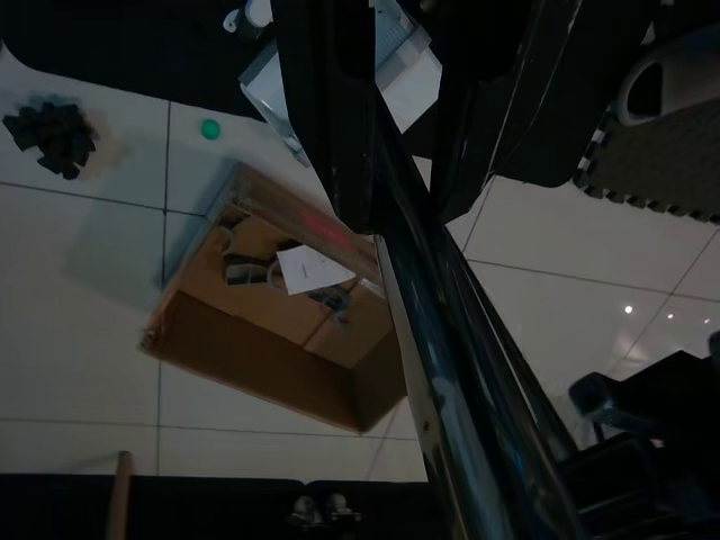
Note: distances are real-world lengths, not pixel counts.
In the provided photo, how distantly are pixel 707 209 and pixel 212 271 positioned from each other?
0.90 metres

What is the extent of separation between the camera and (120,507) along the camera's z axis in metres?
0.86

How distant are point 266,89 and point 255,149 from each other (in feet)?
0.30

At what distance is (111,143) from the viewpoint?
616 mm

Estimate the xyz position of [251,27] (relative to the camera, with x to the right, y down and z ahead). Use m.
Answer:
(-0.133, -0.311, 0.564)

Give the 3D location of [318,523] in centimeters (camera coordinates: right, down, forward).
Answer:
(-9.1, 59.5, 105.9)

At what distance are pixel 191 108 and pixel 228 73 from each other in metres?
0.07

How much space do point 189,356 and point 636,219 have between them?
0.82m

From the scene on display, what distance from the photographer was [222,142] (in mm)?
640

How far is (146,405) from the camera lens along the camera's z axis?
88.0cm

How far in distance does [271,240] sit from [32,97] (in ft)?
1.16

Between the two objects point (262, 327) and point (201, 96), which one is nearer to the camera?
point (201, 96)

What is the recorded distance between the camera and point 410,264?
0.268ft

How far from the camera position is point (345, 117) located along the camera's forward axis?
69 millimetres

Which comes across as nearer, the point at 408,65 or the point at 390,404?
the point at 408,65

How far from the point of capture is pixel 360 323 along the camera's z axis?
827 millimetres

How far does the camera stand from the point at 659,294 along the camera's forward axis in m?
0.93

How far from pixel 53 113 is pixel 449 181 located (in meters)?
0.64

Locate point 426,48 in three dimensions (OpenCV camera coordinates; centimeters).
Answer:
(8.8, -28.5, 56.6)

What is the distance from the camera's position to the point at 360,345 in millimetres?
856

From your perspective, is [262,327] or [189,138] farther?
[262,327]
